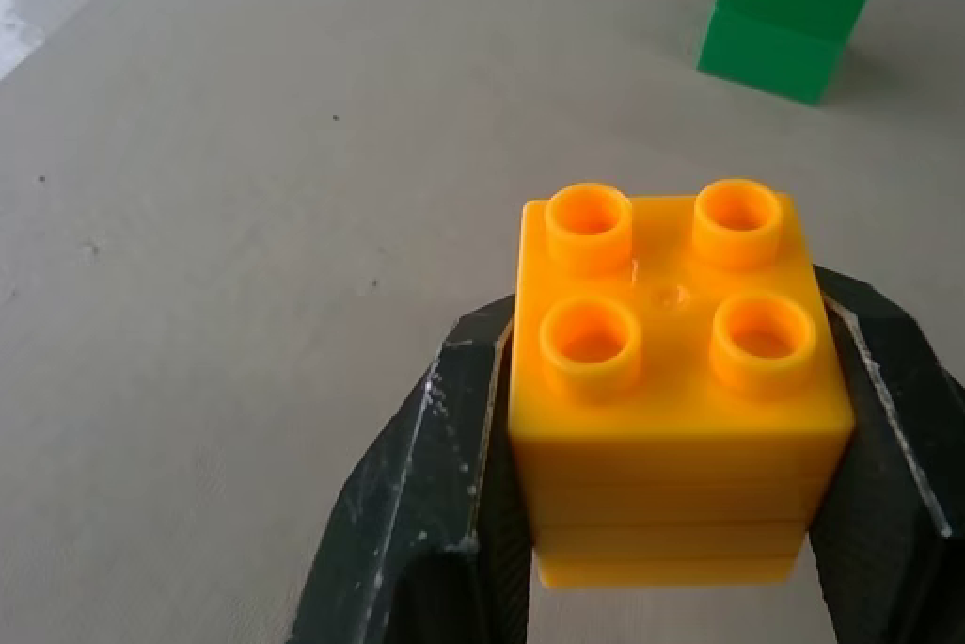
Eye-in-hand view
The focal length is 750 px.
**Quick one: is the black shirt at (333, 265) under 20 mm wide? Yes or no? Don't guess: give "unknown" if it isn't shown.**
unknown

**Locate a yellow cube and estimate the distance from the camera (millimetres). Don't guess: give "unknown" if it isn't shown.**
(672, 377), 70 mm

